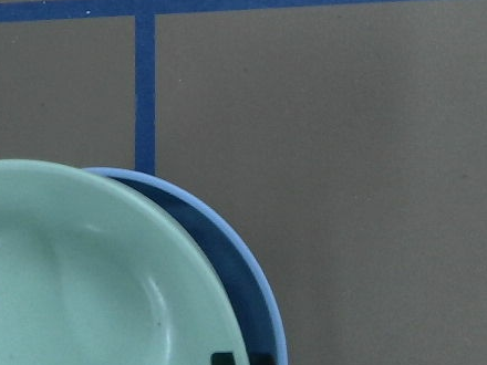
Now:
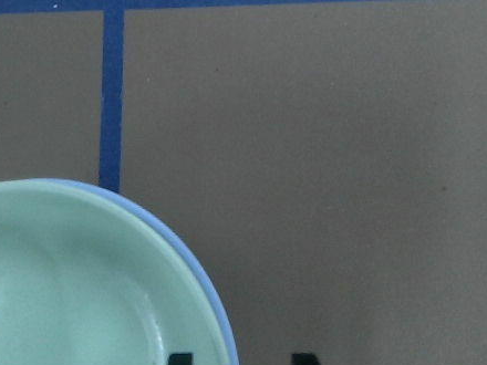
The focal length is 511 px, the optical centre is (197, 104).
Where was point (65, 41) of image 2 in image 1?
[99, 45]
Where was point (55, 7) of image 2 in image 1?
[88, 13]
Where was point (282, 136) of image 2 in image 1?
[310, 132]
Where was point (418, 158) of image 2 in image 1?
[440, 150]
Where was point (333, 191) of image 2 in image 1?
[360, 183]
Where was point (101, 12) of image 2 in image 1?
[132, 17]
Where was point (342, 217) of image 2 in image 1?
[369, 207]
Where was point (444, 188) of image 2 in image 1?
[465, 178]
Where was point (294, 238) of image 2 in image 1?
[324, 228]
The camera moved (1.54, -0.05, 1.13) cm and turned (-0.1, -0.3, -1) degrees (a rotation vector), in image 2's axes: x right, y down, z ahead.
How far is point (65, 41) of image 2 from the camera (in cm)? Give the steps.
Match in image 1: (99, 45)
Lens distortion: small
With the camera's turn undone = (99, 45) rotated by (0.1, 0.3, 1) degrees = (103, 42)
Disparity in x = 103 - 65 = 38 px
Pixels from centre = 103 - 197 = -94 px
Depth = (focal length * move right - pixels from centre * move ahead) / disparity = (511 * 1.54 - (-94) * 1.13) / 38 = (786.94 - (-106.22)) / 38 = 893.16 / 38 = 23.5 cm
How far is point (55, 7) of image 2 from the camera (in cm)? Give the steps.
Match in image 1: (88, 13)
Lens distortion: small
With the camera's turn undone = (88, 13) rotated by (0.1, 0.3, 1) degrees = (92, 10)
Disparity in x = 92 - 55 = 37 px
Pixels from centre = 92 - 197 = -105 px
Depth = (focal length * move right - pixels from centre * move ahead) / disparity = (511 * 1.54 - (-105) * 1.13) / 37 = (786.94 - (-118.65)) / 37 = 905.59 / 37 = 24.5 cm
